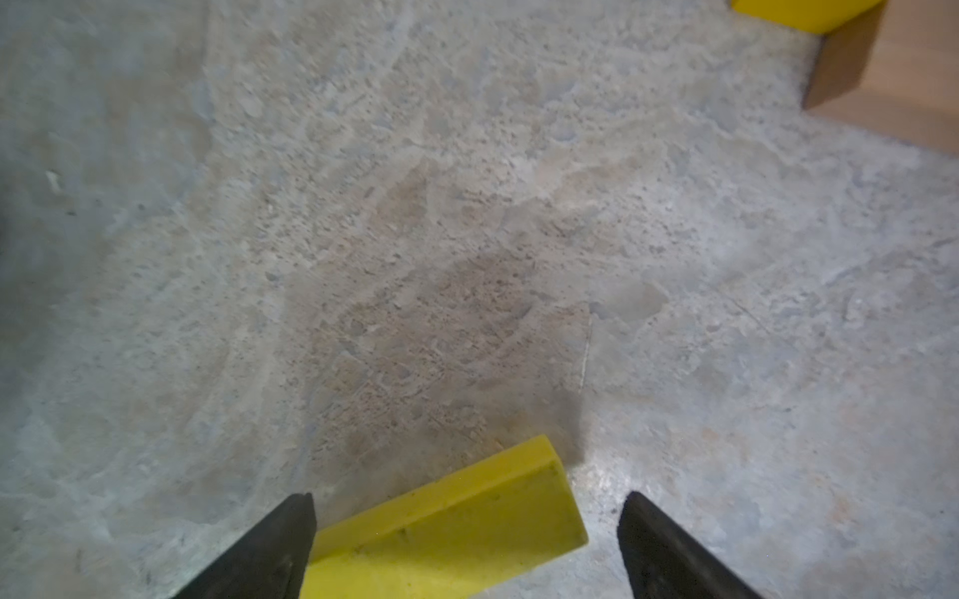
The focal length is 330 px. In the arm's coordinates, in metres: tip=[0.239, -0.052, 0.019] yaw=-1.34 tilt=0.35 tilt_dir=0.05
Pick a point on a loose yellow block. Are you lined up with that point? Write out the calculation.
Loose yellow block: pixel (445, 534)
Going straight down, the gripper lands at: (466, 502)
Error right in the picture: about -0.006 m
Error up in the picture: about -0.005 m
Picture right, in the arm's axes = (cos(yaw), sin(yaw)) = (cos(-1.34), sin(-1.34)) = (0.229, -0.973)
Picture up, in the arm's axes = (-sin(yaw), cos(yaw)) = (0.973, 0.229)
Move = error right * picture right + error up * picture up = -0.006 * (0.229, -0.973) + (-0.005) * (0.973, 0.229) = (-0.006, 0.005) m
Goal = tip + move = (0.239, -0.052) + (-0.006, 0.005) = (0.233, -0.047) m
Distance to move = sqrt((-0.006)^2 + 0.005^2) = 0.008 m
Lined up (within 0.02 m)? 0.008 < 0.02, so yes
